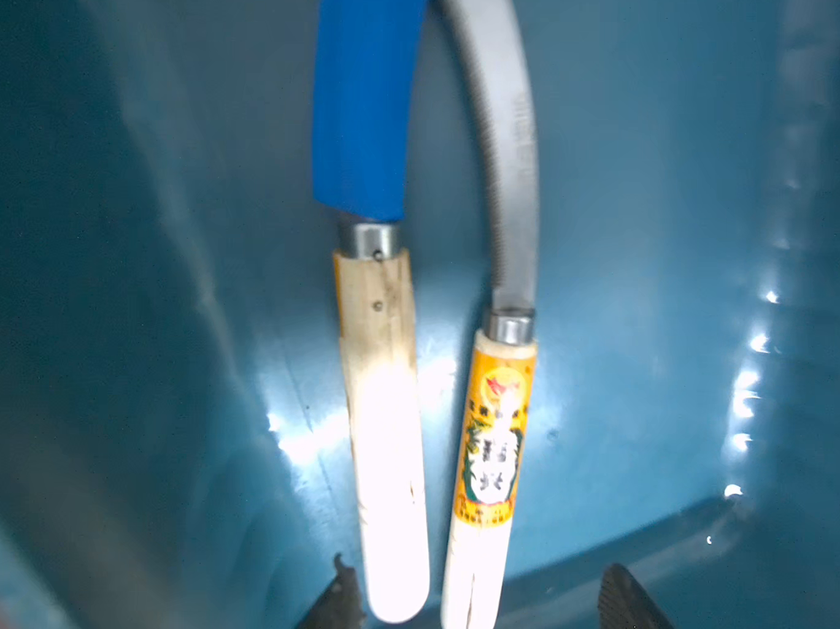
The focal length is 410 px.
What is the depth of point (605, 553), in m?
0.211
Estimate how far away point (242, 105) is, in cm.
10.7
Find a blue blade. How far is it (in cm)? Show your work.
Pixel: (372, 15)
Opposite edges: (314, 91), (409, 102)
Size in pixels = √((409 − 314)² + (102 − 91)²) = 96 px
Physical size ≈ 2.3 cm
Depth = focal length × physical size / size in pixels = 410 × 2.3 / 96 = 9.8 cm
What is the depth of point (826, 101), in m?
0.148
